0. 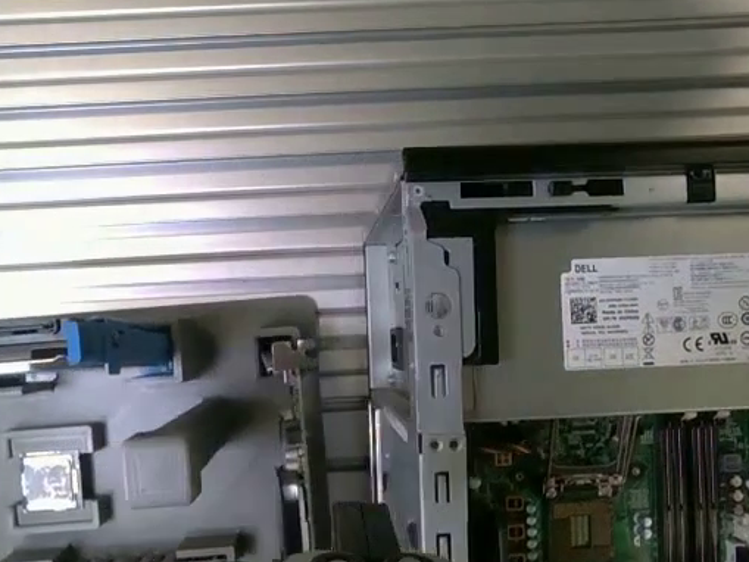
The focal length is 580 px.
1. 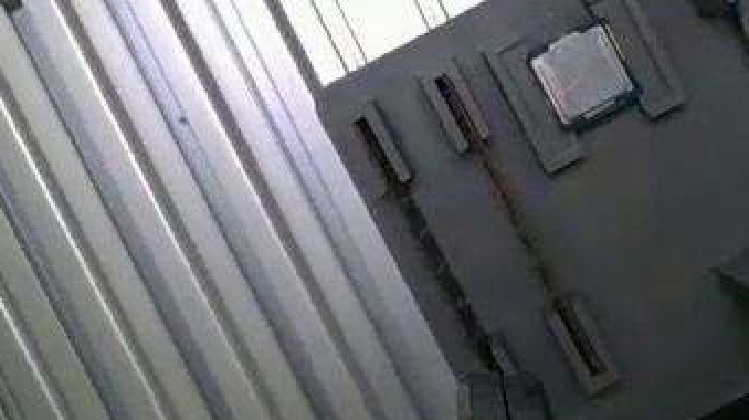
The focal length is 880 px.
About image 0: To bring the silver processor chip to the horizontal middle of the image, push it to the right.
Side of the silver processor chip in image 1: right.
